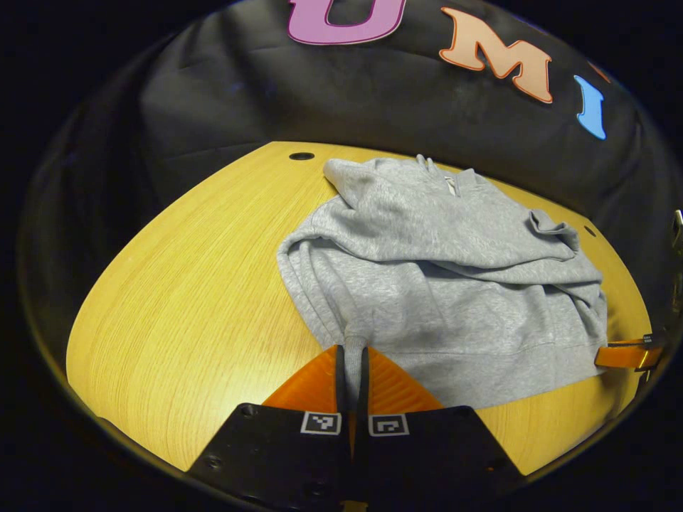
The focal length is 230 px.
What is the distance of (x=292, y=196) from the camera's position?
0.950 feet

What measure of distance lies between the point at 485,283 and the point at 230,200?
32.4cm

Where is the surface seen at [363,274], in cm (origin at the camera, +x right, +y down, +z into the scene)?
(1.8, 1.7, 18.4)

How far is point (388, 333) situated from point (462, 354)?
57 millimetres

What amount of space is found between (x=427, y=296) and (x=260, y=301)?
12.8cm

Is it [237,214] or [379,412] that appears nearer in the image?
[379,412]

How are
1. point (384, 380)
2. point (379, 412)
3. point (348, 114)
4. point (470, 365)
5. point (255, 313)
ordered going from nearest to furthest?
point (379, 412), point (384, 380), point (470, 365), point (255, 313), point (348, 114)

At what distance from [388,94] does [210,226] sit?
0.458 meters

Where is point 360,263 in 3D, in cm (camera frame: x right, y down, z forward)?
(1.6, 0.7, 19.3)

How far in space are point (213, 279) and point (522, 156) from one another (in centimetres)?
67.6

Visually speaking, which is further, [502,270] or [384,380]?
[502,270]

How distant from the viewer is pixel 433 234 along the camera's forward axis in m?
0.186

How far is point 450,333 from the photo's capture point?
14.1 centimetres

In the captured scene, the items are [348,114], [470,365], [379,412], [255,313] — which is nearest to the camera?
[379,412]

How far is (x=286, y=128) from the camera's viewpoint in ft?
1.512

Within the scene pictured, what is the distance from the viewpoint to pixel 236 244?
212 mm

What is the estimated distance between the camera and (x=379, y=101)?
0.385 metres

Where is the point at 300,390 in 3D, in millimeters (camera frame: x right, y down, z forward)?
(-20, 70, 87)

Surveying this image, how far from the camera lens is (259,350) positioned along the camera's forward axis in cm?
13.5

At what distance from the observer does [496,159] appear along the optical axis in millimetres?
424

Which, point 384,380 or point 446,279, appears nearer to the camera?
point 384,380

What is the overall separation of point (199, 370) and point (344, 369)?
0.337 feet

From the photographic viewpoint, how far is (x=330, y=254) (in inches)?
7.84
